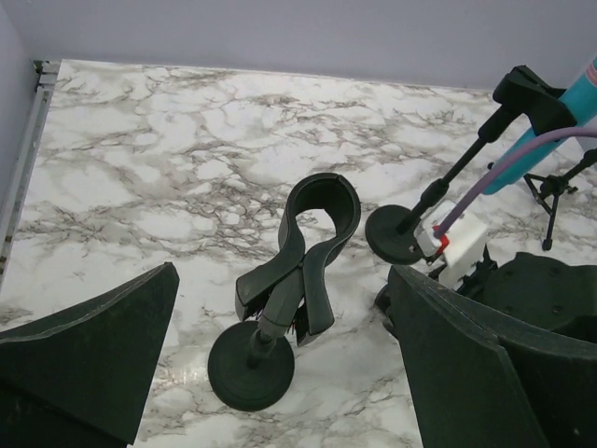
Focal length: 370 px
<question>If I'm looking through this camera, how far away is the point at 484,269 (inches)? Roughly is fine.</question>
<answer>About 14 inches.</answer>
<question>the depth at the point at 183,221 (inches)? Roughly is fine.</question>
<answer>About 22 inches.</answer>
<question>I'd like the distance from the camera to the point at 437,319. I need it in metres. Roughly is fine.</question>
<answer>About 0.10 metres.</answer>
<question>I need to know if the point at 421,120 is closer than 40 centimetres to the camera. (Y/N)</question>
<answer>N.</answer>
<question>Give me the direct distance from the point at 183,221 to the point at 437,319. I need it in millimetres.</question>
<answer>About 499 millimetres.</answer>
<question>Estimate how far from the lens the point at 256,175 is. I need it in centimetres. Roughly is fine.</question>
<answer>About 62 centimetres.</answer>
